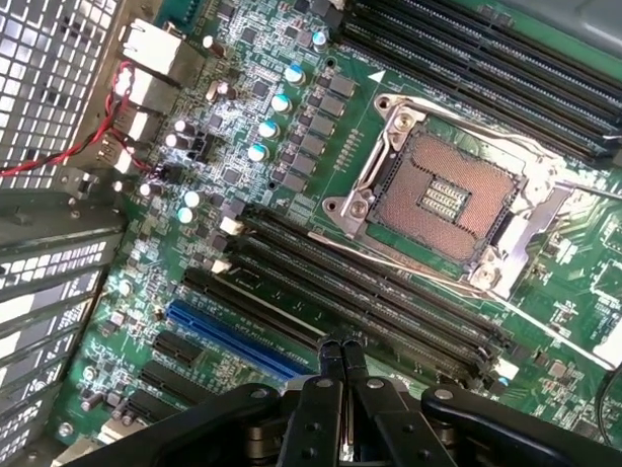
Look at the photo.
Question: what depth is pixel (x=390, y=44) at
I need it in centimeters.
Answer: 19.0

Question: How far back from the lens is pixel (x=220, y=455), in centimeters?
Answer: 9.1

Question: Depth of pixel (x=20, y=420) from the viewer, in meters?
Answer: 0.212

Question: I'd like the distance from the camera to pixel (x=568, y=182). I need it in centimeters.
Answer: 17.4

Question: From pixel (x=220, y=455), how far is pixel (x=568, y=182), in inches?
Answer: 6.9

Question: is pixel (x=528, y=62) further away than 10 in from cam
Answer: no

